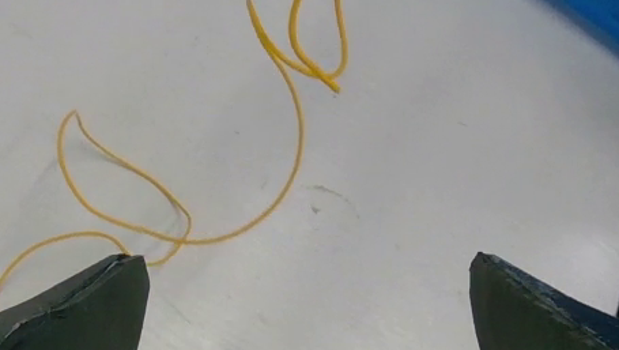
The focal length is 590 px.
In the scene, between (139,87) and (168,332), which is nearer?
(168,332)

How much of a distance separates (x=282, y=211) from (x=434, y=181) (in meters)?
0.116

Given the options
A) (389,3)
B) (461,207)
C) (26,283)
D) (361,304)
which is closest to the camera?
(26,283)

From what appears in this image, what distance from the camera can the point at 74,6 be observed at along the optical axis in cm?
37.7

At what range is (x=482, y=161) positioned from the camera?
0.436 meters

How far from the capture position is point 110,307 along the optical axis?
0.404ft

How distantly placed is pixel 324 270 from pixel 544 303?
0.871 ft

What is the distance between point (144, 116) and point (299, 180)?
104mm

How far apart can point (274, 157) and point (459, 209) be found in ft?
0.447

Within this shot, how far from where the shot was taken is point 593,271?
1.421ft

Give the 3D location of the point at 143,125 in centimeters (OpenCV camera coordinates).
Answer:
(-10.1, -3.0, 36.2)

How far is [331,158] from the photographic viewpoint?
1.298ft

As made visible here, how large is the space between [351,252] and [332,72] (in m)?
0.130

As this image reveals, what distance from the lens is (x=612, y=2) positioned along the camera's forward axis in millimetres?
495

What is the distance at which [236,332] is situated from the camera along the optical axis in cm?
33.5

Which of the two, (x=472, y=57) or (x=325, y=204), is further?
(x=472, y=57)

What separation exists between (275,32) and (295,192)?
11.9 centimetres

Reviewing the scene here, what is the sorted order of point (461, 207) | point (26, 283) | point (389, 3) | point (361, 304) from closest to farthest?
point (26, 283), point (361, 304), point (461, 207), point (389, 3)

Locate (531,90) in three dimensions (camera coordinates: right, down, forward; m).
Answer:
(0.179, -0.068, 0.478)

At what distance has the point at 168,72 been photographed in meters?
0.381

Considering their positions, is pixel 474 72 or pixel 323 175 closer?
pixel 323 175

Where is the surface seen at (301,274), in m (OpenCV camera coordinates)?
(-0.005, 0.061, 0.360)

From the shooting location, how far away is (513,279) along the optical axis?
120 mm
